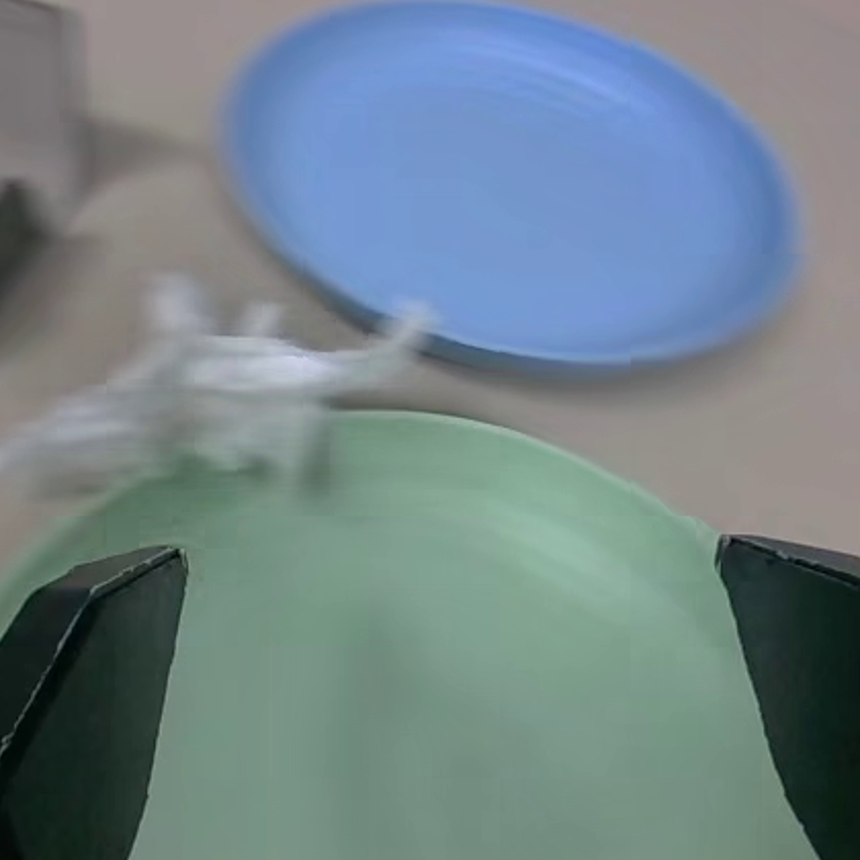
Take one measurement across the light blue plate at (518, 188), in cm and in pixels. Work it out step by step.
True size ≈ 18.3 cm
Edges: (225, 140), (795, 235)
Size in the image = √((795 - 225)² + (235 - 140)²) = 578 px
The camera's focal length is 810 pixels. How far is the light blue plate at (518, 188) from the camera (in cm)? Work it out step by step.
Distance = focal length × true size / size in the image = 810 × 18.3 / 578 = 25.6 cm
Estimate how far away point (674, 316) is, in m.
0.24
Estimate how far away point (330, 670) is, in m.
0.17
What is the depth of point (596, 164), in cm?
28.7
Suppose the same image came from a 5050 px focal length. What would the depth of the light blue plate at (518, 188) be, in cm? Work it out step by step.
Distance = focal length × true size / size in the image = 5050 × 18.3 / 578 = 159.9 cm
